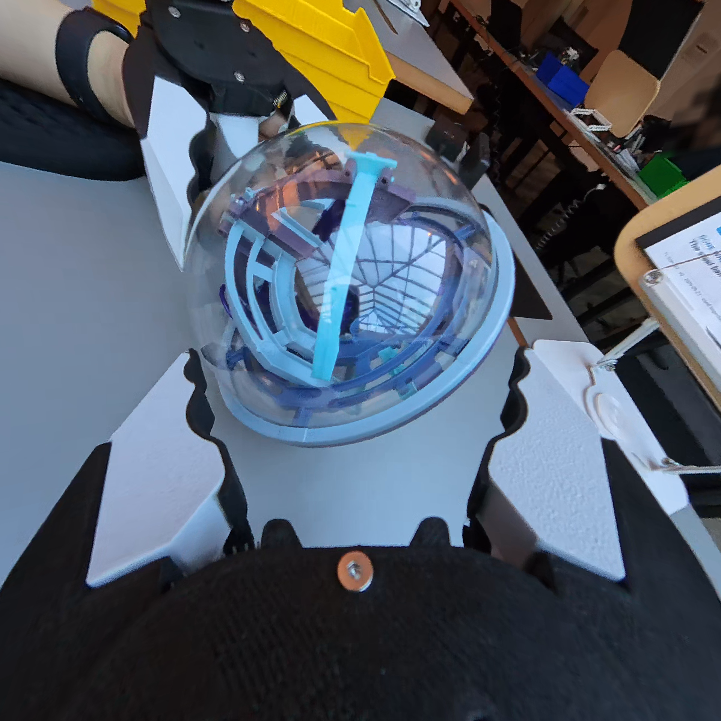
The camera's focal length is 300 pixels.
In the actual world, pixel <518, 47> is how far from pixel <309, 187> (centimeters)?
279.8 cm
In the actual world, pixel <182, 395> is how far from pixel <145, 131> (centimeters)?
14.4 cm
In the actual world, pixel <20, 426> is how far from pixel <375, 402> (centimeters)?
19.0 cm
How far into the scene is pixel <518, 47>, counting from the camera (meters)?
1.899 m
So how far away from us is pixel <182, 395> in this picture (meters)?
0.095 m
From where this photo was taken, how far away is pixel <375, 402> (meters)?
0.116 m
